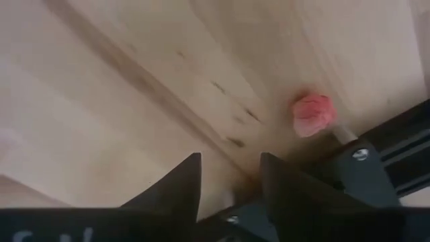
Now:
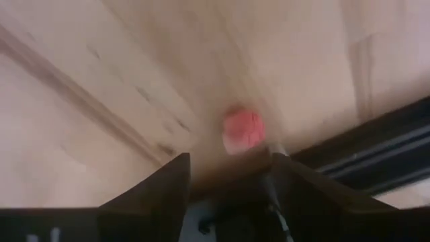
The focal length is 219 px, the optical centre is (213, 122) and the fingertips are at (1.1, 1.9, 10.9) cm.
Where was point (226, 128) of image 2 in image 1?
[295, 113]
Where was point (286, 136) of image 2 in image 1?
[351, 118]
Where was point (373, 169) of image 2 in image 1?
out of view
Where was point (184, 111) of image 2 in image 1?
[253, 100]
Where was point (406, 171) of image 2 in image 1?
out of view
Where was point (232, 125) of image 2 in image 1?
[301, 109]
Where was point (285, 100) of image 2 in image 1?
[351, 80]
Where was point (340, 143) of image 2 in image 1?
[408, 120]
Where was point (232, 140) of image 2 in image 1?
[302, 123]
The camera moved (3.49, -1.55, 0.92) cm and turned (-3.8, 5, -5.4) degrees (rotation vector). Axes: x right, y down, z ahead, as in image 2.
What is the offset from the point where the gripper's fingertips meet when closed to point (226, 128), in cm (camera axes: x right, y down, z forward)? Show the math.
In image 1: (295, 113)
Lens distortion: small
Corrected for the turn = (295, 113) rotated by (3.8, -5, 5.4) degrees = (275, 106)
Shift in x = 275 - 226 = 49 px
Pixels from centre = 275 - 213 = 62 px
Depth = (focal length × move right - pixels from centre × move ahead) / shift = (219 × 3.49 - 62 × 0.92) / 49 = (764.31 - 57.04) / 49 = 707.27 / 49 = 14.4 cm
Right of the camera = (x - centre x) × depth / focal length = (226 - 213) × 14.4 / 219 = 0.9 cm
Down from the camera = (y - centre y) × depth / focal length = (128 - 122) × 14.4 / 219 = 0.4 cm
Offset = (right, down, depth) - fingertips = (0.9, 0.4, 14.4) - (1.1, 1.9, 10.9) = (-0.2, -1.5, 3.5) cm
If I closed now, would that point be between the fingertips? no
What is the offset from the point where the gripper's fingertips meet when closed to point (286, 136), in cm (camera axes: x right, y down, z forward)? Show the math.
In image 1: (351, 118)
Lens distortion: small
Corrected for the turn = (351, 118) rotated by (3.8, -5, 5.4) degrees = (326, 116)
Shift in x = 326 - 286 = 40 px
Pixels from centre = 326 - 213 = 113 px
Depth = (focal length × move right - pixels from centre × move ahead) / shift = (219 × 3.49 - 113 × 0.92) / 40 = (764.31 - 103.96) / 40 = 660.35 / 40 = 16.5 cm
Right of the camera = (x - centre x) × depth / focal length = (286 - 213) × 16.5 / 219 = 5.5 cm
Down from the camera = (y - centre y) × depth / focal length = (136 - 122) × 16.5 / 219 = 1.1 cm
Offset = (right, down, depth) - fingertips = (5.5, 1.1, 16.5) - (1.1, 1.9, 10.9) = (4.4, -0.8, 5.6) cm
If I closed now, would that point be between the fingertips? no
